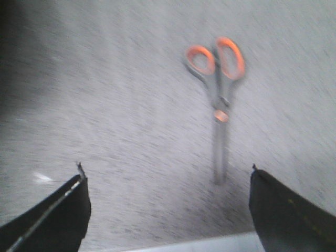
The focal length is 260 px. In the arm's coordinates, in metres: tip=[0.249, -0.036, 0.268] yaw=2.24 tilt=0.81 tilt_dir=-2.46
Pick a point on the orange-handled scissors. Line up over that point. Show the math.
Orange-handled scissors: pixel (219, 100)
Spot straight below the gripper: (172, 221)
Offset right in the image ≈ 0.059 m
Offset up in the image ≈ 0.132 m
Image right, in the arm's axes = (cos(yaw), sin(yaw)) = (cos(2.24), sin(2.24)) = (-0.620, 0.784)
Image up, in the arm's axes = (-sin(yaw), cos(yaw)) = (-0.784, -0.620)
Move = offset right × image right + offset up × image up = 0.059 × (-0.620, 0.784) + 0.132 × (-0.784, -0.620) = (-0.140, -0.036) m
Target = tip + move = (0.249, -0.036) + (-0.140, -0.036) = (0.109, -0.072) m
Length of the move = √((-0.140)² + (-0.036)²) = 0.145 m
Lined up already (within 0.02 m)? 0.145 ≥ 0.02, so no
